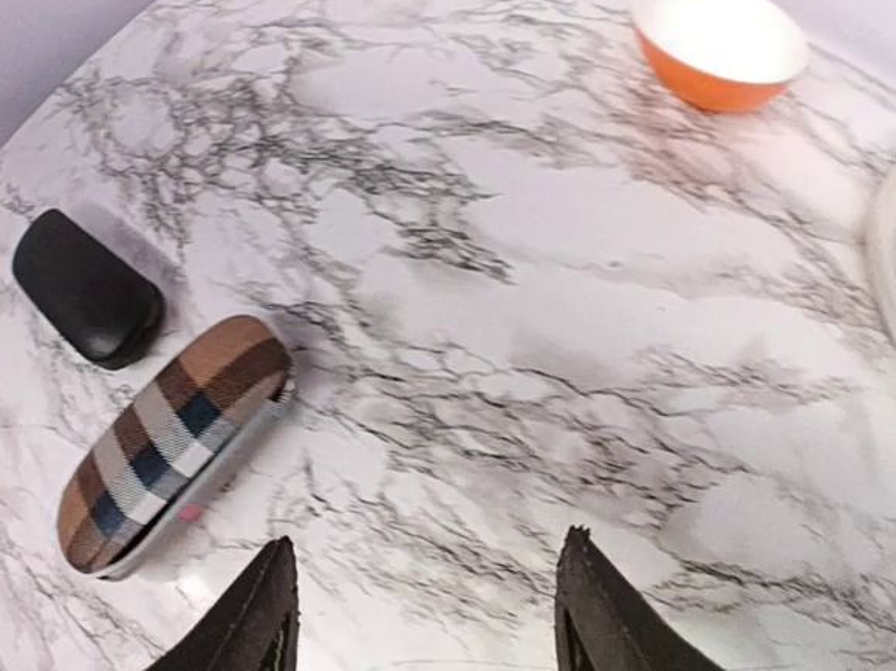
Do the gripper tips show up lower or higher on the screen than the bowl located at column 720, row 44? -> lower
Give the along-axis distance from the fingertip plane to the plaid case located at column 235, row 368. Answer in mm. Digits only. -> 125
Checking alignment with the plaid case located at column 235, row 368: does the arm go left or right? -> left
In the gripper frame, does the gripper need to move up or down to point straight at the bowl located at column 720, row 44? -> up
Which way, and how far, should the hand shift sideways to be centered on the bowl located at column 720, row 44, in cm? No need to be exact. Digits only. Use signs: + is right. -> 21
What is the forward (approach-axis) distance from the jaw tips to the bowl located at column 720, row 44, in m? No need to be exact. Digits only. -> 0.28
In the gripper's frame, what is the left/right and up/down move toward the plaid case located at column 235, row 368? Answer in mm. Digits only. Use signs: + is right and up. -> [-81, -38]
